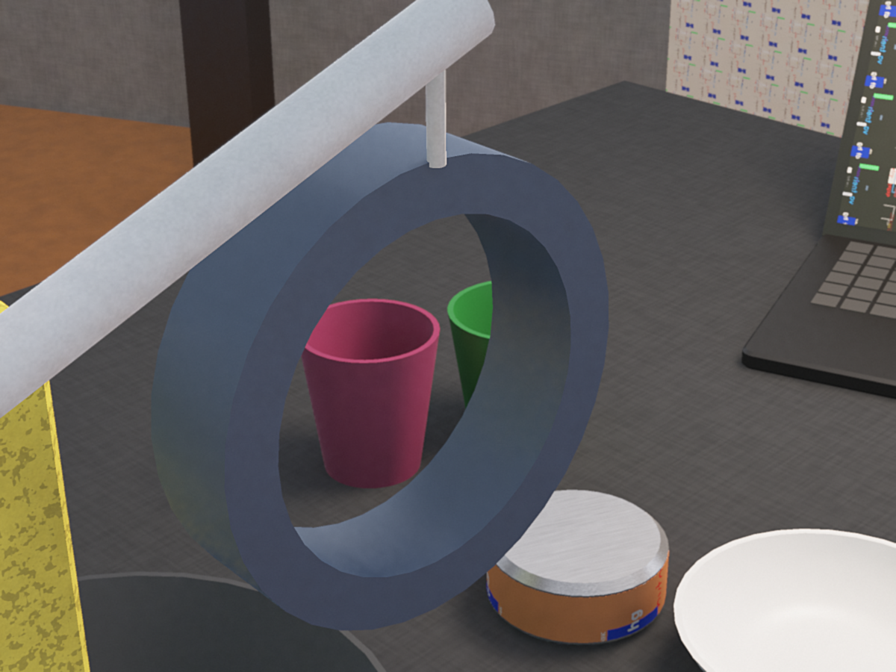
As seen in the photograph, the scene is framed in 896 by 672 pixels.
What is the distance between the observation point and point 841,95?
7.782ft

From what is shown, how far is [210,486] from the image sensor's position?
0.900ft

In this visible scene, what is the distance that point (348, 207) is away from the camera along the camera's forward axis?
0.269m

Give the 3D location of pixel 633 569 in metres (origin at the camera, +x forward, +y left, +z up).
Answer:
(0.694, -0.084, -0.105)

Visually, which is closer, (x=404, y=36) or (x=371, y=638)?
(x=404, y=36)

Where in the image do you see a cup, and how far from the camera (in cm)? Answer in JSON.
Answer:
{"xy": [371, 393], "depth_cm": 78.5}

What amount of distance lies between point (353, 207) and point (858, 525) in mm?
578

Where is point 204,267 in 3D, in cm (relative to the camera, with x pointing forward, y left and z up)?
(27.7, 4.4, 1.2)

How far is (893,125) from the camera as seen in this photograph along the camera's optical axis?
1.078 metres

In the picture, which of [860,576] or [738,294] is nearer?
[860,576]

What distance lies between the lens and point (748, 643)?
694mm

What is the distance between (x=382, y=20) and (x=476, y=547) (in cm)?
366.7

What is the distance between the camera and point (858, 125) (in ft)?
3.569

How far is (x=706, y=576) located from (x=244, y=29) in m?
2.807

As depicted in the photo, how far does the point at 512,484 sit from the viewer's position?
1.079 ft

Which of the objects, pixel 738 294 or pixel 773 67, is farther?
pixel 773 67

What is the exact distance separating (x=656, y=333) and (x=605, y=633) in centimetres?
32.7

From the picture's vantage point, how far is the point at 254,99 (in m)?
3.415
